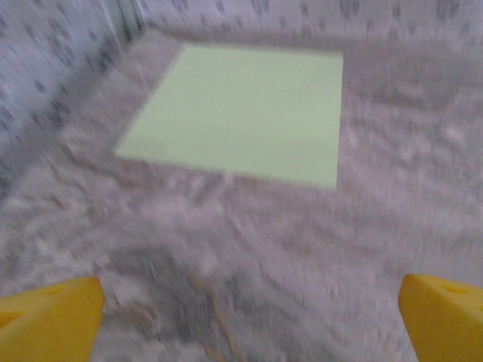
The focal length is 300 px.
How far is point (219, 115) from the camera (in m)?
0.29
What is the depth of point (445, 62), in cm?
32.7
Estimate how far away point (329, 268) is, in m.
0.19
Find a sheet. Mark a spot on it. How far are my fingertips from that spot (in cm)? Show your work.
Where the fingertips would meet: at (249, 292), depth ~ 9.3 cm
Sheet: at (241, 109), depth ~ 29.5 cm
Forward = object depth - fingertip depth = 29.5 - 9.3 = 20.2 cm
Right of the fingertips ~ -0.5 cm
Down from the fingertips ~ -10.6 cm
Total distance = sqrt(forward**2 + right**2 + down**2) = sqrt(20.2**2 + (-0.5)**2 + (-10.6)**2) = 22.8 cm
